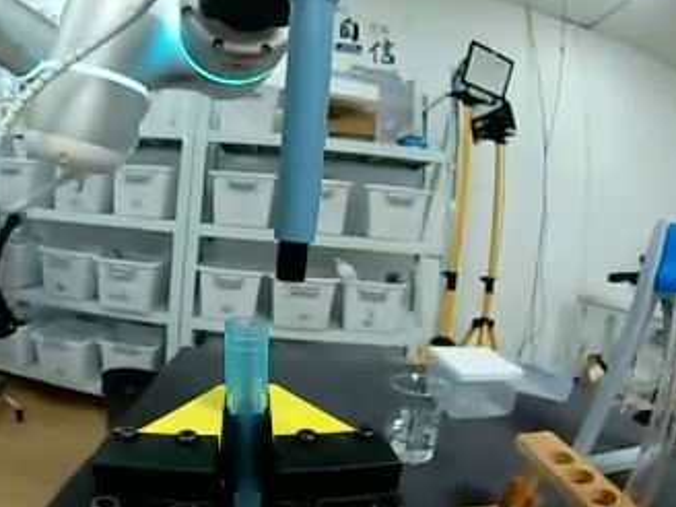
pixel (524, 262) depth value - 251.1 centimeters
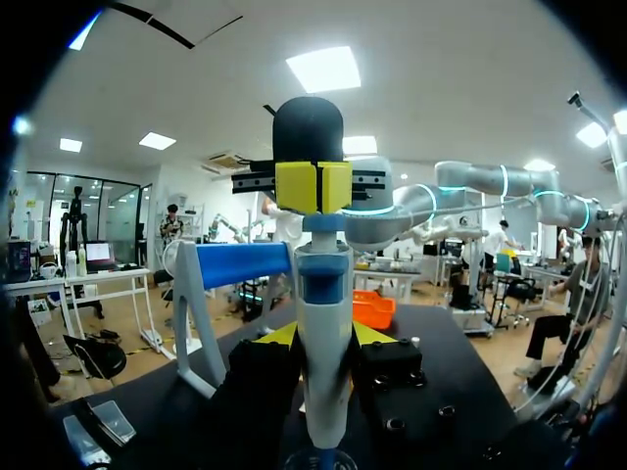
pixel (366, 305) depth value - 61.8 centimeters
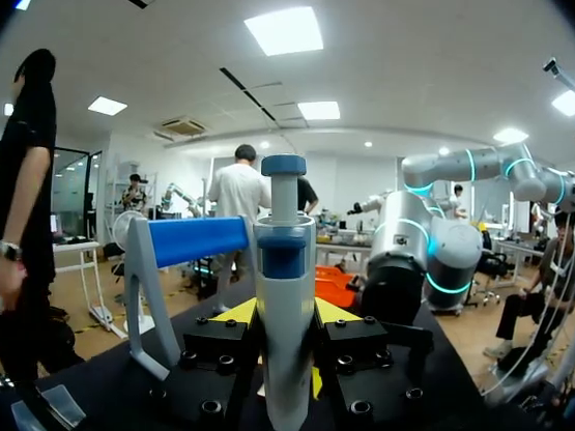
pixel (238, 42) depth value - 161.8 centimeters
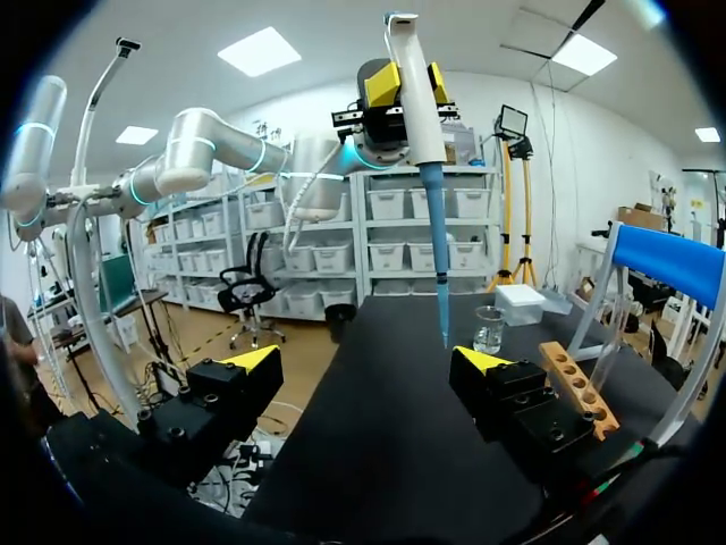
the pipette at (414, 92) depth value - 13.1 centimeters
